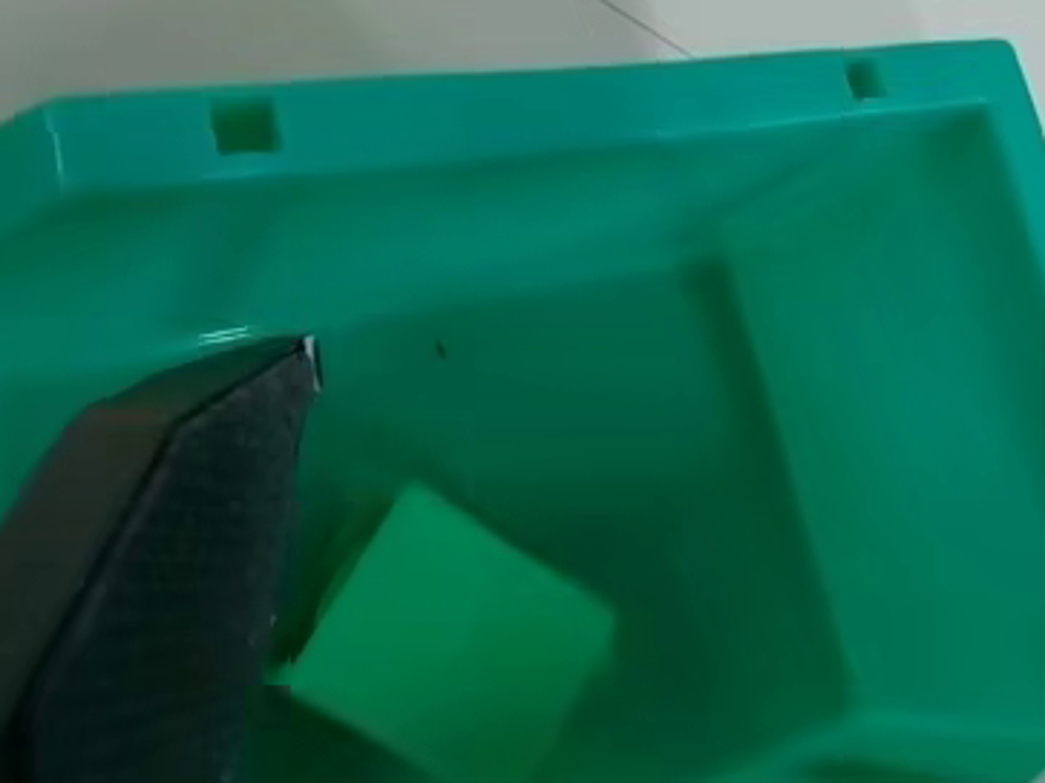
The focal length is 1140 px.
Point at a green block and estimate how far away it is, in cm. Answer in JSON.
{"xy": [450, 646], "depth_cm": 15.9}
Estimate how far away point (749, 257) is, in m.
0.223
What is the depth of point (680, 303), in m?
0.223
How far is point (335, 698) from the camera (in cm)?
15.1
